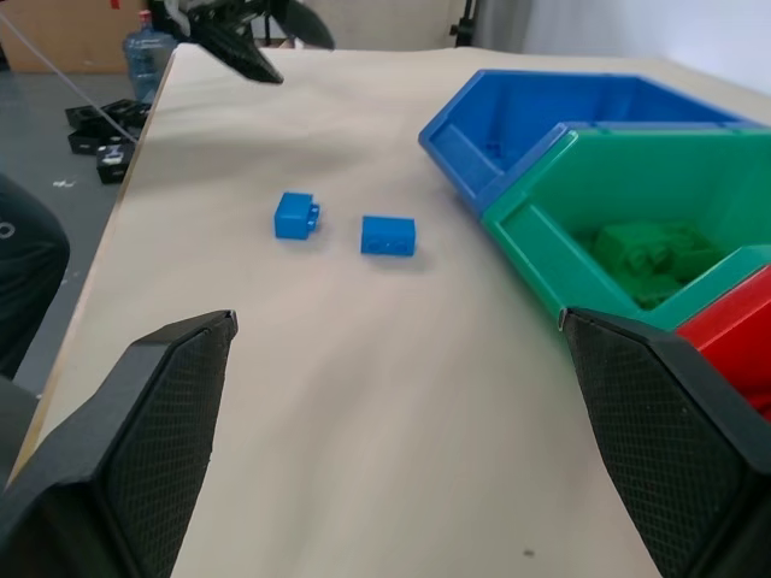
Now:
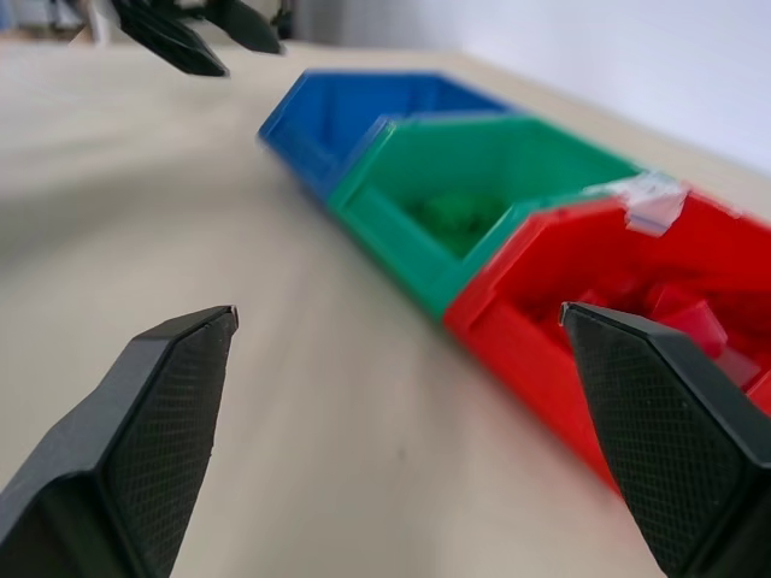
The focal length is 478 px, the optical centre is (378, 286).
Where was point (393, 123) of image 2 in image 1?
[574, 132]
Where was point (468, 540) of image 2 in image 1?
out of view
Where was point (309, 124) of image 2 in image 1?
[475, 129]
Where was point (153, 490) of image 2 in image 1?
on the gripper
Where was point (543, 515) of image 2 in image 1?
out of view
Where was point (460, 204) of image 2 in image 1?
[649, 236]
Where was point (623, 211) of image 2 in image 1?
out of view
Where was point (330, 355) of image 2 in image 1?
[457, 400]
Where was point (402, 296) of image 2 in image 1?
[557, 342]
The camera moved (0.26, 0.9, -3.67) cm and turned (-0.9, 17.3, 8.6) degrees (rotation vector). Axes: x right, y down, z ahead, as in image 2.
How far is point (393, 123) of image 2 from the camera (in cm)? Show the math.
Same point in image 1: (574, 132)
Lens distortion: small
Without the rotation = (574, 132) rotated by (0.9, -17.3, -8.6) degrees = (397, 118)
Parallax in y = 118 - 123 = -5 px, too small to triangulate
Estimated depth ≈ 29.4 cm
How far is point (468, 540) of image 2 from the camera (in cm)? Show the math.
Same point in image 1: out of view, so can't triangulate
Estimated depth ≈ 17.0 cm
